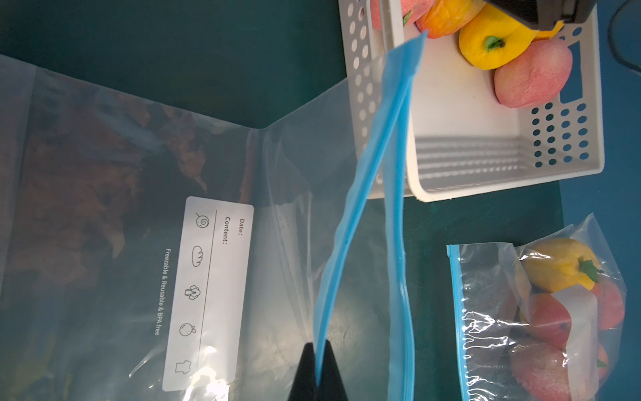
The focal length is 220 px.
In this image, the depth of the bag @ (103, 208) is roughly 152 mm.
Measured from the camera, the farther of the spot at (107, 208) and the spot at (438, 378) is the spot at (438, 378).
The distance from the bag @ (103, 208) to the spot at (194, 31) is 138 mm.
Of the spot at (55, 208) and the spot at (196, 385), the more remote from the camera is the spot at (196, 385).
In this image, the depth of the spot at (120, 248) is roughly 156 mm.
